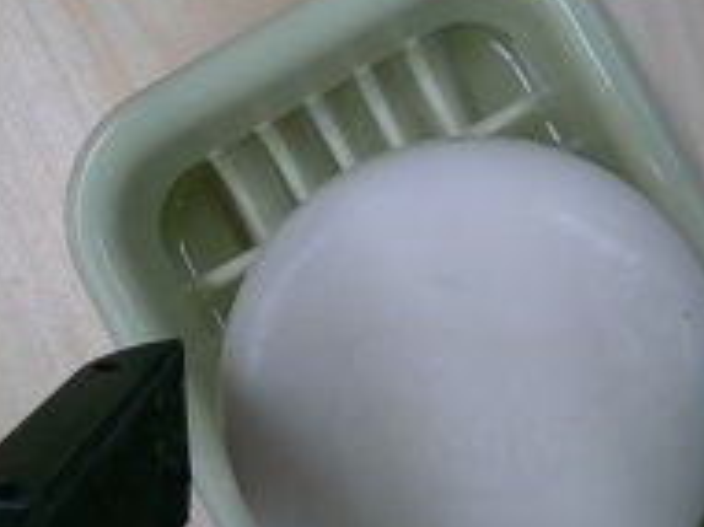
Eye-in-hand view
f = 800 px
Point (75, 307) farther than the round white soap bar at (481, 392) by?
about 2.4 inches
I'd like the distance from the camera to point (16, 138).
about 6.1 inches
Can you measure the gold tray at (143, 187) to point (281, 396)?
can't see any gold tray
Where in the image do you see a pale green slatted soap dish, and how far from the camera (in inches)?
(152, 163), 4.7 inches
